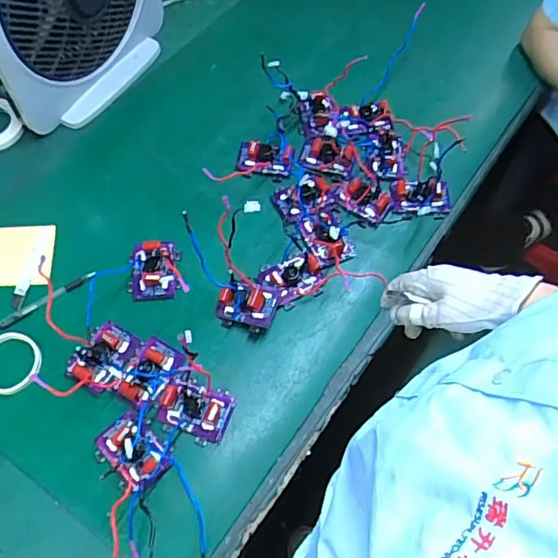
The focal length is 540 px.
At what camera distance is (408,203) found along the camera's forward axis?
3.033ft

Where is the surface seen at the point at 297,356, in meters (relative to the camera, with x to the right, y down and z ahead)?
(0.027, 0.117, 0.812)

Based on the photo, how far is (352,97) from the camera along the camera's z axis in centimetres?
121.4

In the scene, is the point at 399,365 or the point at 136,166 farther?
the point at 399,365

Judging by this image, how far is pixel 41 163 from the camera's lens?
3.173ft

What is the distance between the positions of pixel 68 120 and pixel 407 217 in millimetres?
646

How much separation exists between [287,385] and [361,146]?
445 millimetres

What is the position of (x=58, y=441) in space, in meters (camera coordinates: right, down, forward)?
(-0.303, 0.224, 0.740)

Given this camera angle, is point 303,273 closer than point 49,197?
Yes

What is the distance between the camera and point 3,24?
2.618 ft

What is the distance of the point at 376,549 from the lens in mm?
294

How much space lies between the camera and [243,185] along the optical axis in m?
0.945

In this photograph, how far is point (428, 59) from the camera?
1.108m

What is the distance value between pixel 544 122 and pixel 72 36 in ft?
3.427

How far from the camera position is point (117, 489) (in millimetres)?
721

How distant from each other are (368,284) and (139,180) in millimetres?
453

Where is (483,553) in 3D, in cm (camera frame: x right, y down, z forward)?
(8.9, 12.0, 23.5)

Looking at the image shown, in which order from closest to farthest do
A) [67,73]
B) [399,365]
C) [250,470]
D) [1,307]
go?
1. [250,470]
2. [1,307]
3. [67,73]
4. [399,365]

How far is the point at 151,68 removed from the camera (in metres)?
1.108

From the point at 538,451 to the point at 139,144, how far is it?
0.893 m

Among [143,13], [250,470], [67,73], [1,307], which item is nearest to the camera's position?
[250,470]

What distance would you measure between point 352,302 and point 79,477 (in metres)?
0.468

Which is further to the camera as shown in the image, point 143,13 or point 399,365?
point 399,365
